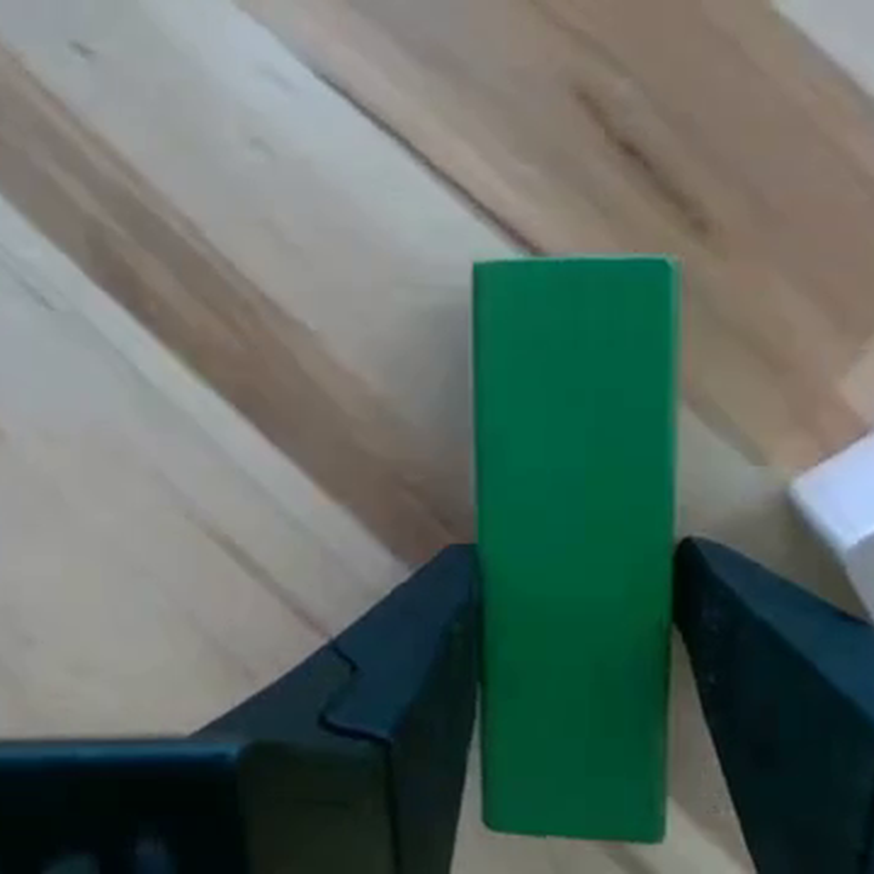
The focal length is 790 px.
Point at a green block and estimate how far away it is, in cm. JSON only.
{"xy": [574, 314], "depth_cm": 8.5}
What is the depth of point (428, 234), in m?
0.092
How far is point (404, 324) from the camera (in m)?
0.094
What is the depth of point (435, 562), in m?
0.098
